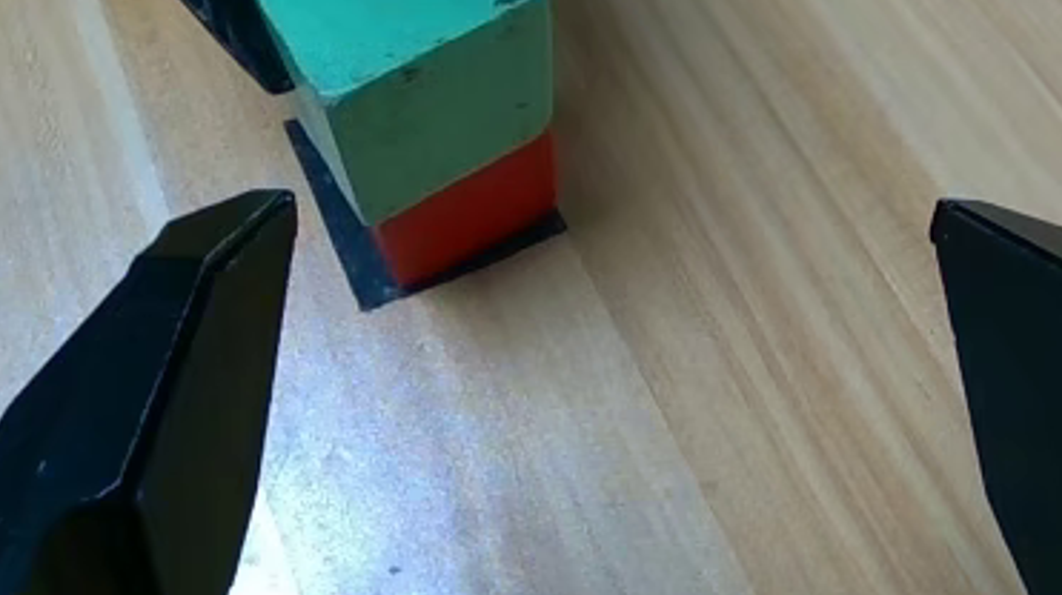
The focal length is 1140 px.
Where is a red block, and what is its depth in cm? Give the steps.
Position in the image: (473, 210)
Edge pixels: (387, 264), (557, 169)
Apparent size = sqrt((557 - 387)^2 + (264 - 169)^2) = 195 px
Actual size ≈ 4.1 cm
Distance = focal length * actual size / apparent size = 1140 * 4.1 / 195 = 24.0 cm
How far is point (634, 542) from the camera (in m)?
0.22
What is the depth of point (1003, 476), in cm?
11.0
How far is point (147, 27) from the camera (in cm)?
28.6
